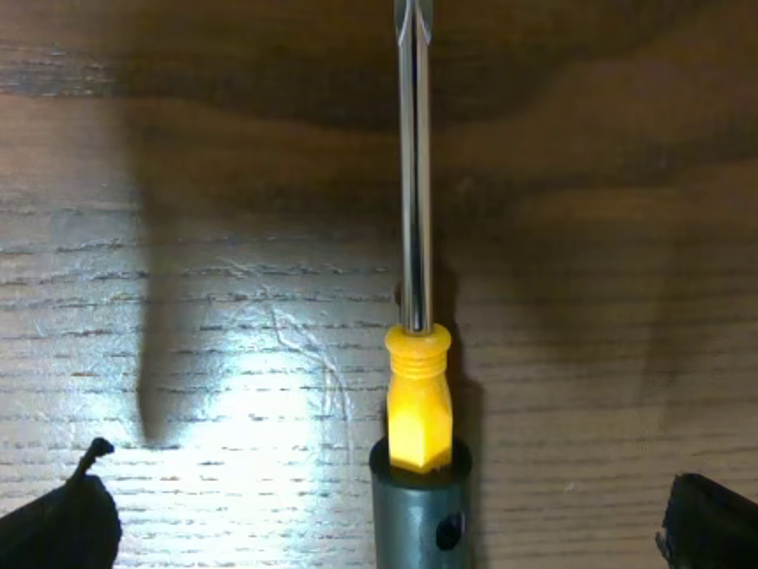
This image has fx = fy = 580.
What left-right shift would put the TCP in line with the screwdriver seen at (419, 460)?
right by 0.6 cm

Vertically, in the tool's frame, how far is it from the tool tip's line to the screwdriver seen at (419, 460)?
up by 1.0 cm

